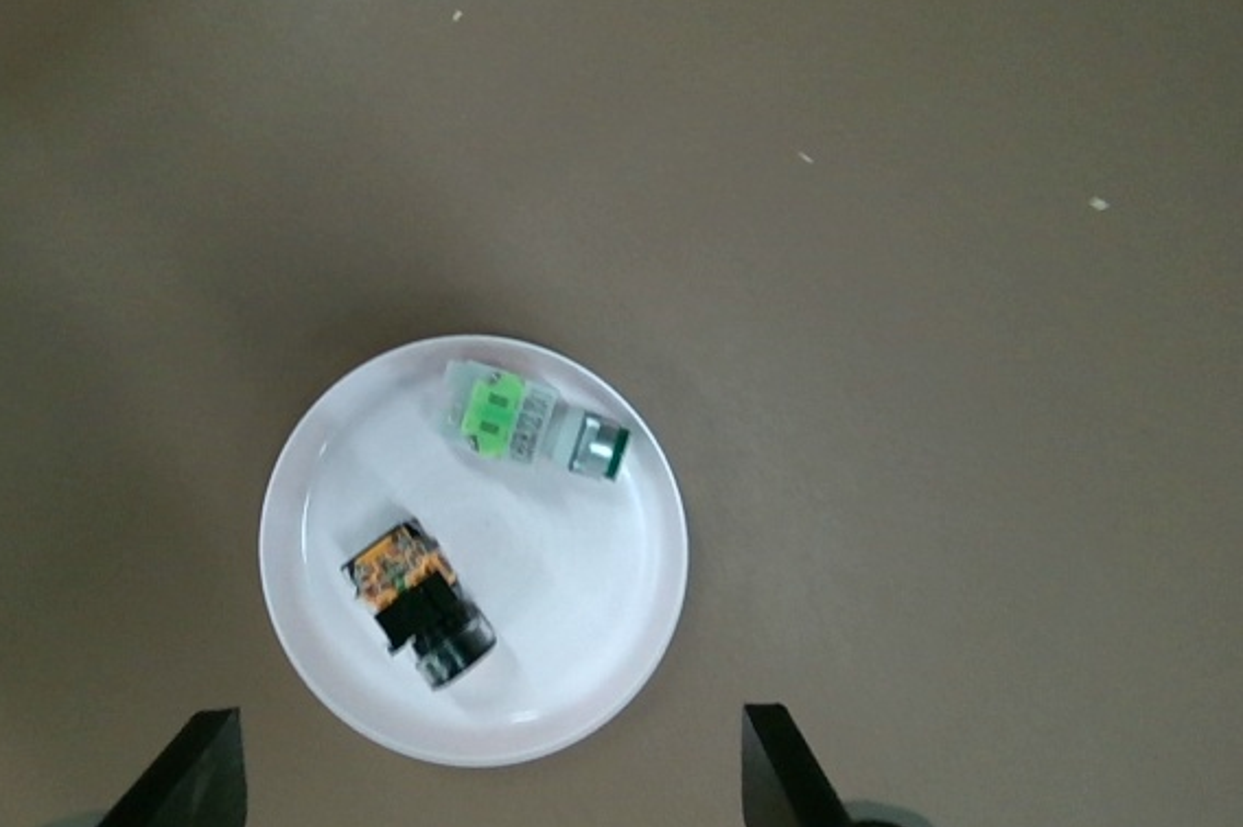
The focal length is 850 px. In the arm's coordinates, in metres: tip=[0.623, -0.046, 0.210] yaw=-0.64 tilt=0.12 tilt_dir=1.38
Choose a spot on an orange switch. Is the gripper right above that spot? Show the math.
Orange switch: at (419, 604)
Going straight down, the gripper lands at: (546, 544)
Offset right in the image ≈ -0.052 m
Offset up in the image ≈ -0.021 m
Image right, in the arm's axes = (cos(yaw), sin(yaw)) = (cos(-0.64), sin(-0.64)) = (0.802, -0.597)
Image up, in the arm's axes = (-sin(yaw), cos(yaw)) = (0.597, 0.802)
Move = offset right × image right + offset up × image up = -0.052 × (0.802, -0.597) + (-0.021) × (0.597, 0.802) = (-0.054, 0.014) m
New position = tip + move = (0.623, -0.046) + (-0.054, 0.014) = (0.569, -0.032) m
Length of the move = √((-0.054)² + 0.014²) = 0.056 m
Lined up (within 0.02 m)? 0.056 ≥ 0.02, so no
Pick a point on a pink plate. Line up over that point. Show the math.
Pink plate: at (335, 475)
Going straight down, the gripper lands at: (546, 544)
Offset right in the image ≈ -0.093 m
Offset up in the image ≈ 0.032 m
Image right, in the arm's axes = (cos(yaw), sin(yaw)) = (cos(-0.64), sin(-0.64)) = (0.802, -0.597)
Image up, in the arm's axes = (-sin(yaw), cos(yaw)) = (0.597, 0.802)
Move = offset right × image right + offset up × image up = -0.093 × (0.802, -0.597) + 0.032 × (0.597, 0.802) = (-0.055, 0.081) m
New position = tip + move = (0.623, -0.046) + (-0.055, 0.081) = (0.568, 0.035) m
Length of the move = √((-0.055)² + 0.081²) = 0.098 m
Already lined up (within 0.02 m)? 0.098 ≥ 0.02, so no
